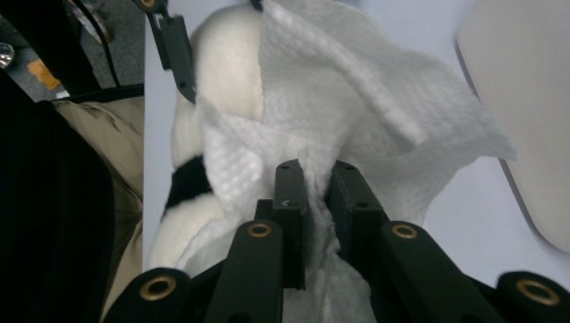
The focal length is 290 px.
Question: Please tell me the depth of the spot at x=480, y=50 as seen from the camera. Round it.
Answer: Approximately 27cm.

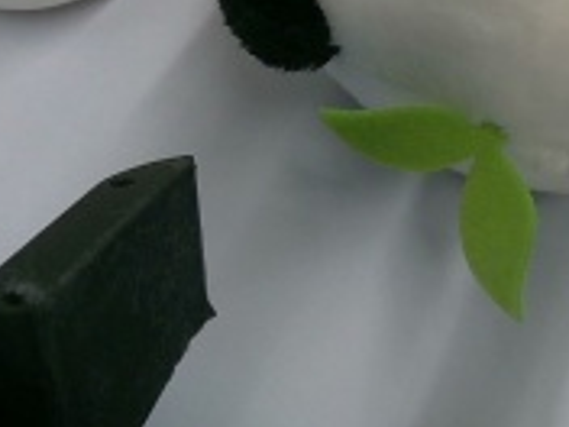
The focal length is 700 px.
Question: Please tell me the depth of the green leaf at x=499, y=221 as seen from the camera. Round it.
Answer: Approximately 14cm.

